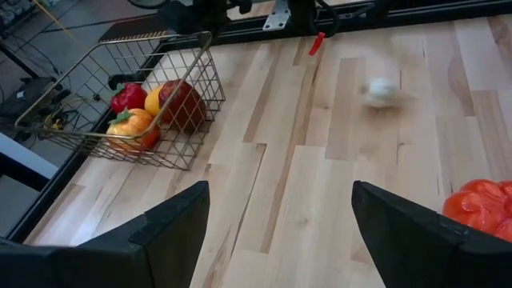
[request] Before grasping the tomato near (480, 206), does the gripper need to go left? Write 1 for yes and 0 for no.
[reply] 0
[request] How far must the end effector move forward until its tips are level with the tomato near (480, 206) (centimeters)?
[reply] Roughly 9.0 cm
